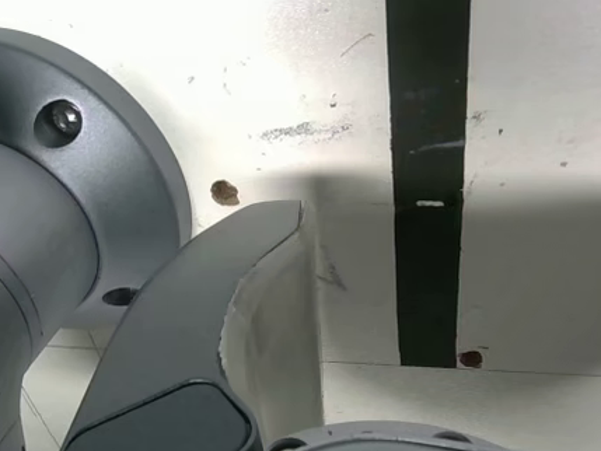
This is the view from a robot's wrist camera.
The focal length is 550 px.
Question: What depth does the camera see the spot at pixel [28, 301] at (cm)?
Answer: Approximately 13.3 centimetres

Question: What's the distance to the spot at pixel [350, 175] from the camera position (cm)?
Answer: Approximately 16.1 centimetres

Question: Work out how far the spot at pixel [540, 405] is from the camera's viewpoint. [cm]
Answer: Approximately 19.7 centimetres

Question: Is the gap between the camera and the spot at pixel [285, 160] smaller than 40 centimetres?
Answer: Yes

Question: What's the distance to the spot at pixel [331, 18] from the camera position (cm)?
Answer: Approximately 13.9 centimetres

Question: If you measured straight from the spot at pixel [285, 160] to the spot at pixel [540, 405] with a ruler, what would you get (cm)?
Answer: Approximately 13.2 centimetres

